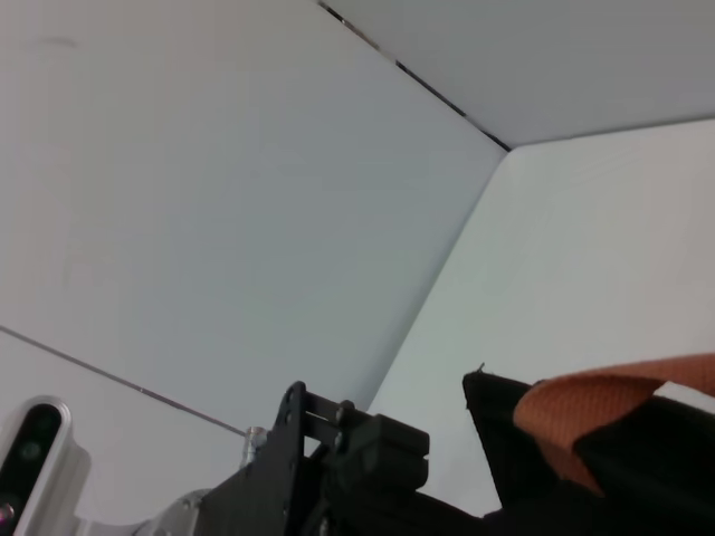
**Question:** depth of pixel column 429, row 75
[mm]
**Answer:** about 657 millimetres

**Question:** At what distance from the camera does pixel column 87, row 289 appear? [mm]
**Answer:** about 577 millimetres

**Question:** Which has the larger depth value, pixel column 518, row 49 or pixel column 430, row 373?
**Answer:** pixel column 430, row 373

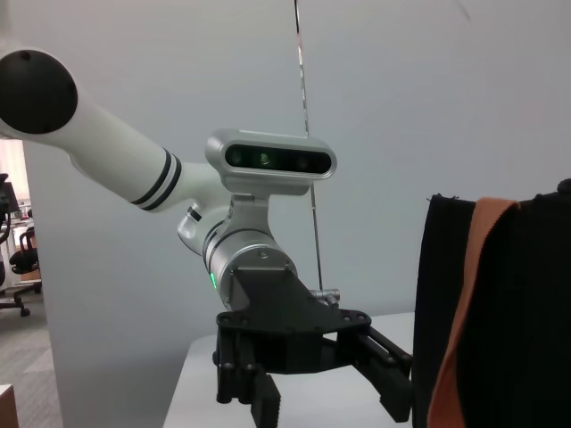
**Question:** depth of pixel column 101, row 19
[mm]
**Answer:** about 712 millimetres

**Question:** At what distance from the camera does pixel column 368, row 288 appear? [mm]
**Answer:** about 784 millimetres

**Question:** Which has the larger depth value, pixel column 3, row 341 or pixel column 62, row 379?
**Answer:** pixel column 3, row 341

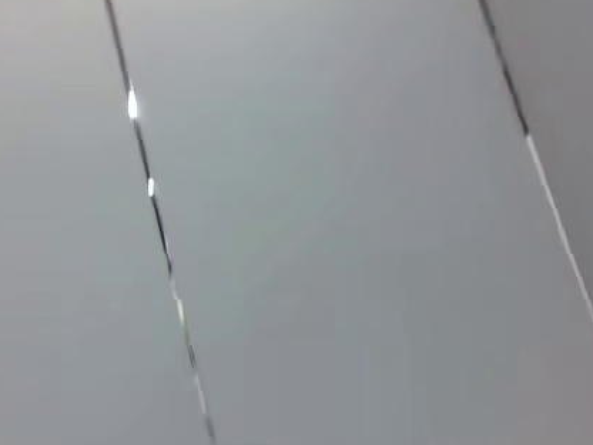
**Question:** depth of pixel column 334, row 151
[mm]
**Answer:** about 870 millimetres

**Question:** At what distance from the camera does pixel column 140, row 361 appear? [mm]
**Answer:** about 776 millimetres

